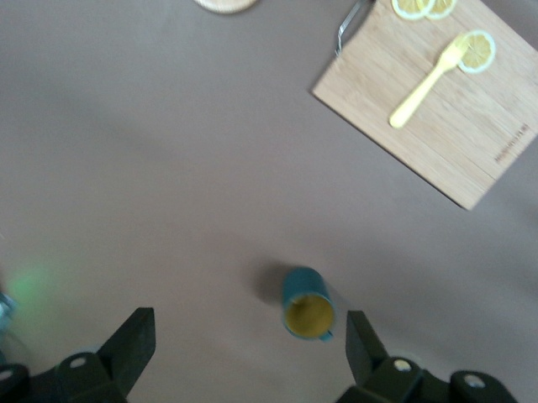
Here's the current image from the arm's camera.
Operator: For this image, determine the depth of the cup. Roughly is fine.
Robot: 54cm
Operator: 20cm of clearance, enough for the cup? Reply YES or NO.
Robot: YES
Operator: How long is the cup, as best you can tell? Roughly is fine.
Robot: 12cm
